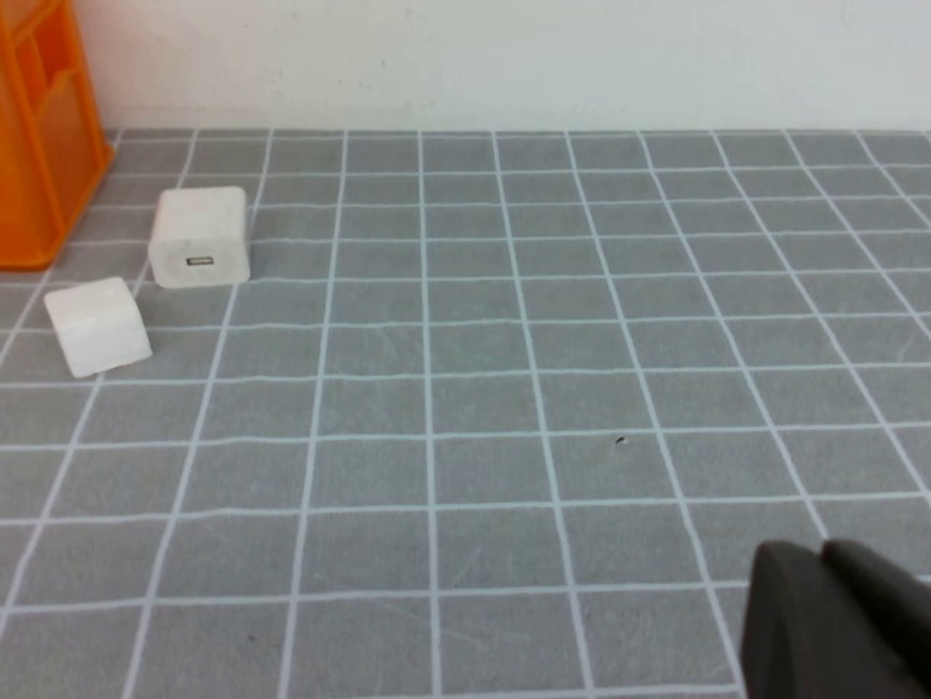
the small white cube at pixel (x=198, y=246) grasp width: 0.048 metres.
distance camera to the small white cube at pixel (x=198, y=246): 0.476 metres.
